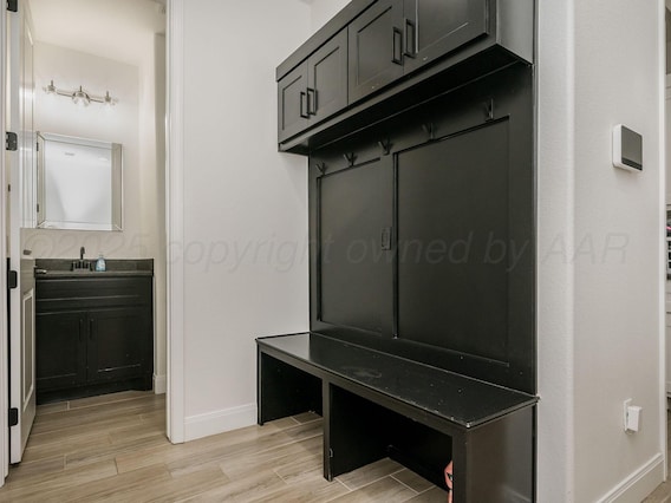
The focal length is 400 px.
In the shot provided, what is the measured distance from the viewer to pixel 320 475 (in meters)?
1.93

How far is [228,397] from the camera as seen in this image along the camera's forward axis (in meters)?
2.47

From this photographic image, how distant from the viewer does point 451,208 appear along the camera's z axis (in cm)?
181

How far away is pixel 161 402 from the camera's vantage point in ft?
9.71

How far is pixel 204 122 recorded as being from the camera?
7.91 ft

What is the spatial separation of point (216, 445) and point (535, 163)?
7.05 feet

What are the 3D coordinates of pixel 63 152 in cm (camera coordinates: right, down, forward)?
(-246, -89, 352)

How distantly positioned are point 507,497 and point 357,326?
3.81 feet

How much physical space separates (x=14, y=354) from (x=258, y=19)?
244 centimetres

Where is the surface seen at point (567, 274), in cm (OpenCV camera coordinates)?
(80, 8, 140)

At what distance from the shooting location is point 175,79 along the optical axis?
2313 millimetres

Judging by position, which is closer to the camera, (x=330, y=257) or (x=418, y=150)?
(x=418, y=150)

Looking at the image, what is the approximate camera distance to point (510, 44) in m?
1.38

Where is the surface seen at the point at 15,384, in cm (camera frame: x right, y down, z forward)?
(-165, 69, 200)

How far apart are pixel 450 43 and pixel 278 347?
176cm

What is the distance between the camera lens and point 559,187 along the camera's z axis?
4.63 ft

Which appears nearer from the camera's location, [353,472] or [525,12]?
[525,12]

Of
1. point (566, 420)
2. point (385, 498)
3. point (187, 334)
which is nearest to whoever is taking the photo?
point (566, 420)

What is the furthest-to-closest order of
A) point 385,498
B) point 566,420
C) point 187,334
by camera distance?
point 187,334 > point 385,498 > point 566,420

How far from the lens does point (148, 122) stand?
364cm

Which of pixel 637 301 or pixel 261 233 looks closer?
pixel 637 301

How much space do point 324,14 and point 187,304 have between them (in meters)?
2.11

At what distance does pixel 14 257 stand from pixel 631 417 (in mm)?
2953
